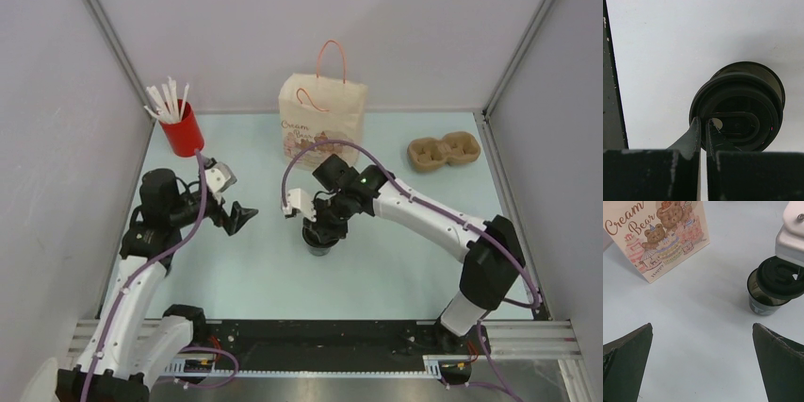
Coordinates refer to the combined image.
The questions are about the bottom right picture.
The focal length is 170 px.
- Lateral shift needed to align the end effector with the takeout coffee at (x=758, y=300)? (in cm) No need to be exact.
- About 10 centimeters to the right, I think.
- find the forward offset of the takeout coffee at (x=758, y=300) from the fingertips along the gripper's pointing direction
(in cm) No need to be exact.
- 12 centimeters in the pointing direction.
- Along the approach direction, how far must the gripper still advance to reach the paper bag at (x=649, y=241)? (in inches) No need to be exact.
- Approximately 11 inches.
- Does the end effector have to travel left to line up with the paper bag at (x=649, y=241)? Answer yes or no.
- yes
